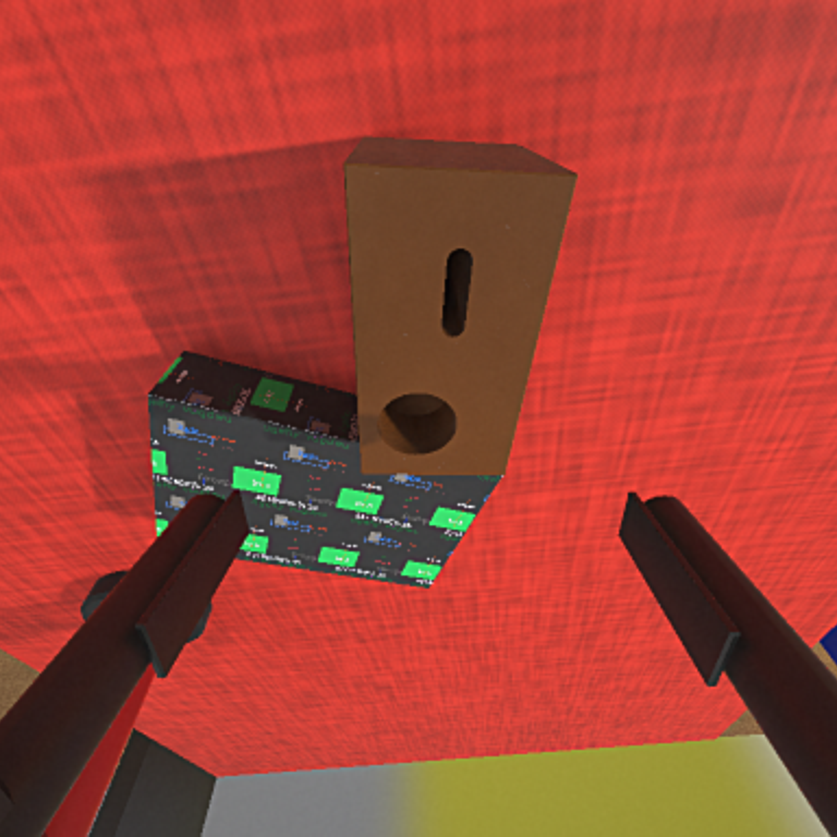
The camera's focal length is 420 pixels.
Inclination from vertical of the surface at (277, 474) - 90 deg
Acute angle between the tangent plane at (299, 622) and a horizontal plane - 0 deg
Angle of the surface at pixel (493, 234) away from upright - 90 deg
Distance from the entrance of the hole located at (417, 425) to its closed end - 0.024 meters
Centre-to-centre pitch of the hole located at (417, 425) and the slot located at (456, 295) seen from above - 0.050 meters
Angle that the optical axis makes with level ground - 52 deg
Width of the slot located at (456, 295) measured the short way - 0.007 meters
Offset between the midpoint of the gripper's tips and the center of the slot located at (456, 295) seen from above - 0.041 meters
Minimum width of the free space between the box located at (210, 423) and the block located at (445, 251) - 0.011 meters
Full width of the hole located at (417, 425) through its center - 0.029 meters
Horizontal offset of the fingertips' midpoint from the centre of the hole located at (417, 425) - 0.009 meters
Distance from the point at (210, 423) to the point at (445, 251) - 0.132 meters
